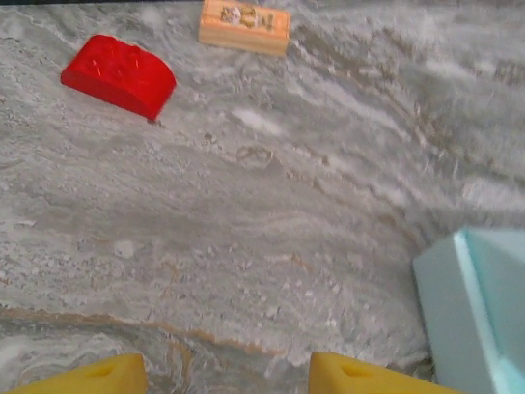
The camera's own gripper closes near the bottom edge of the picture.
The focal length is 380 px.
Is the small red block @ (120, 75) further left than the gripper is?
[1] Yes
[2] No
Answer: [1]
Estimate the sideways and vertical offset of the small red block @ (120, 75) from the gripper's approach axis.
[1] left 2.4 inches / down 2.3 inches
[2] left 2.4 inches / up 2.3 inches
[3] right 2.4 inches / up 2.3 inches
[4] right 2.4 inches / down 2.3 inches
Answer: [2]
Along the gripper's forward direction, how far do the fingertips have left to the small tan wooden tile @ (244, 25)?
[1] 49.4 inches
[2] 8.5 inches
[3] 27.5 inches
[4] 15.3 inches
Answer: [2]
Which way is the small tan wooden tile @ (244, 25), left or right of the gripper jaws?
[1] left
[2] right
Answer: [2]
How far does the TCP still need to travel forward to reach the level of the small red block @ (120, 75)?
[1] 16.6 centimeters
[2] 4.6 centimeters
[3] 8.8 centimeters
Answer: [1]
